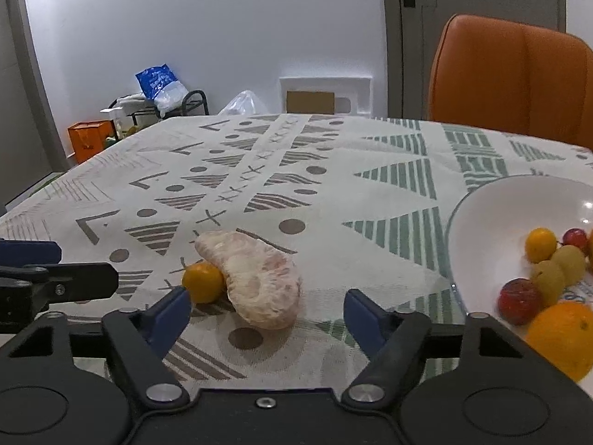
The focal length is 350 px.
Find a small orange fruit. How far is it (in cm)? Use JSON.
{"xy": [202, 276], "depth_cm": 19.1}
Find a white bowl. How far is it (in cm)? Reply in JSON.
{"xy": [487, 216], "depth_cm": 18.6}
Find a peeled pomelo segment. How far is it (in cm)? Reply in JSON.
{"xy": [257, 280], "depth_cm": 18.1}
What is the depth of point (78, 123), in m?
2.306
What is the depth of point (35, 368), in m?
0.055
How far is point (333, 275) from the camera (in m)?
0.202
